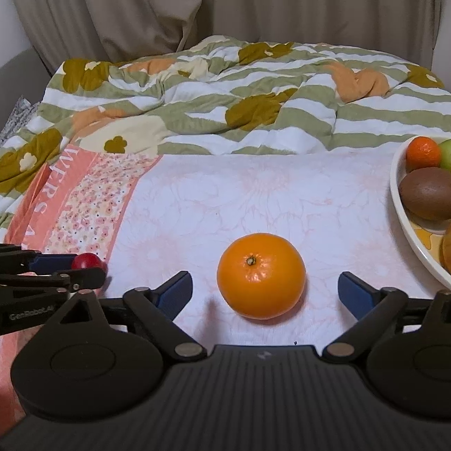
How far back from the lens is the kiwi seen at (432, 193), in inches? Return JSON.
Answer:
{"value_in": 7.2}
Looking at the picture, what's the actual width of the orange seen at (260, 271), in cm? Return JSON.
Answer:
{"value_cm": 5.7}
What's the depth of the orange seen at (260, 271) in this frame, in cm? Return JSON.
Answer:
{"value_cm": 15.2}
